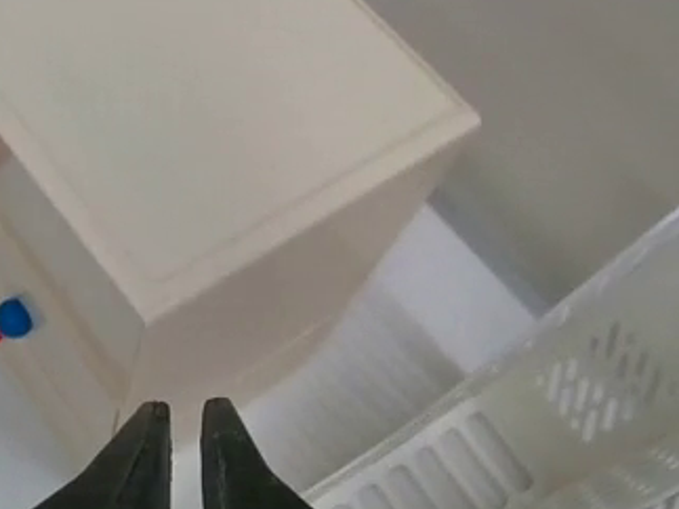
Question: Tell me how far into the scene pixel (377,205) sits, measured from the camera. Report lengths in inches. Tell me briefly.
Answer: Somewhere near 13.4 inches.

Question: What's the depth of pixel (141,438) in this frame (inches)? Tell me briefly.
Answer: Somewhere near 4.7 inches.

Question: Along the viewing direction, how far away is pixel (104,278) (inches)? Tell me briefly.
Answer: Estimated at 10.6 inches.

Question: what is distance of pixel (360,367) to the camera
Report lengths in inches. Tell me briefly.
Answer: Depth: 21.9 inches.

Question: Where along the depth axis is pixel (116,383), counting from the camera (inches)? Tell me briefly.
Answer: 12.4 inches, roughly.

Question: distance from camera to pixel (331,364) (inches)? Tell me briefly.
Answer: 21.7 inches or so.

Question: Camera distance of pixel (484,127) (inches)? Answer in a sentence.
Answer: I'd estimate 24.2 inches.

